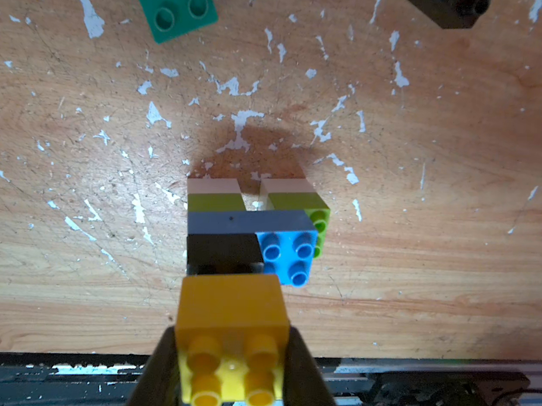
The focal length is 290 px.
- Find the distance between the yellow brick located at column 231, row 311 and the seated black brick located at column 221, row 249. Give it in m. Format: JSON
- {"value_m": 0.035}
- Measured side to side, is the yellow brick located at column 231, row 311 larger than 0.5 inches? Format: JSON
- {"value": true}
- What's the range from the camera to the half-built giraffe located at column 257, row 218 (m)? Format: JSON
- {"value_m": 0.143}
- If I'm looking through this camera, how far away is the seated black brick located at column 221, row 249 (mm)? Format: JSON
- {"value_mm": 116}
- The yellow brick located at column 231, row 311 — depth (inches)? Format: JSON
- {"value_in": 3.2}
